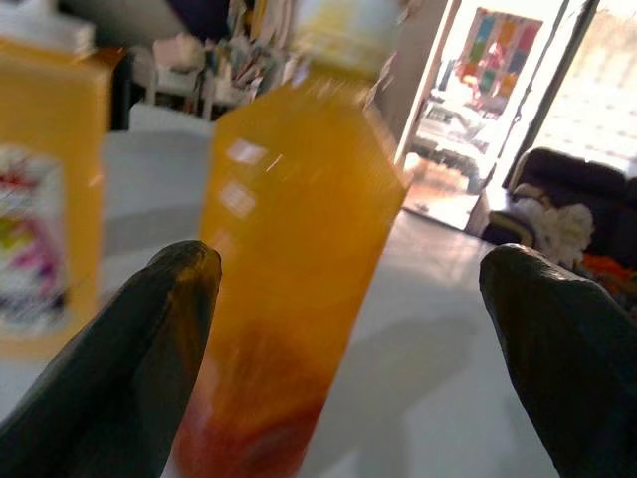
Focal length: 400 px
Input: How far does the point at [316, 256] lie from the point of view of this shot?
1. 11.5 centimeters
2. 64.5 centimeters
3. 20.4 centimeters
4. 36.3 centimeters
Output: 1
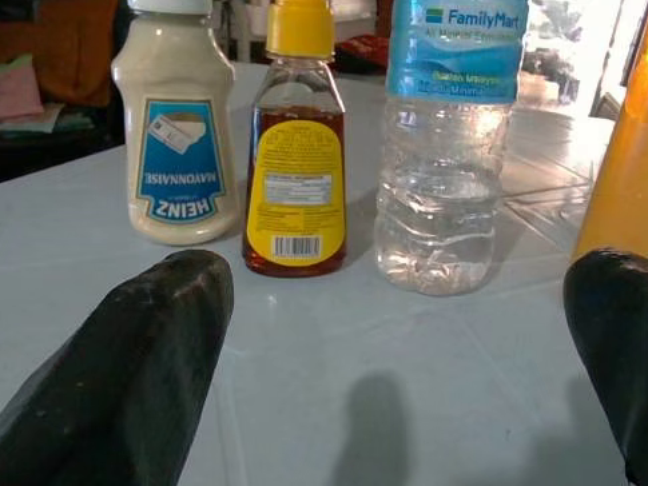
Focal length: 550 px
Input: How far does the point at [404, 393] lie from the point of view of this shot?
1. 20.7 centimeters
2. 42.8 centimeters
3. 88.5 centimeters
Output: 1
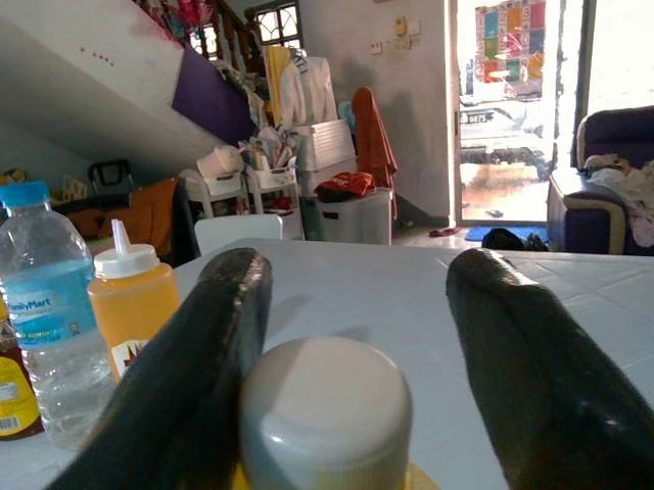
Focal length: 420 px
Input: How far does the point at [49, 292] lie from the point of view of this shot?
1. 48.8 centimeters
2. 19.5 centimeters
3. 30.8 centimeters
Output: 3
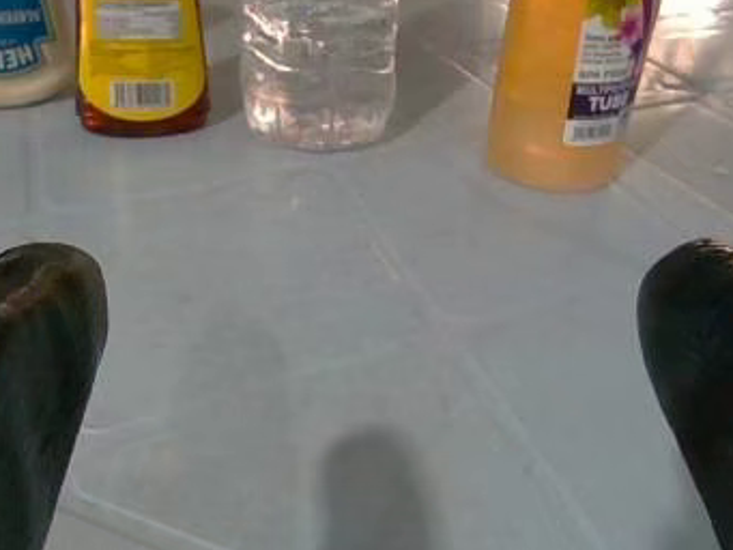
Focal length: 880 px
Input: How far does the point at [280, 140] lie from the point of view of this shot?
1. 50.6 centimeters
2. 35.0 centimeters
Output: 2
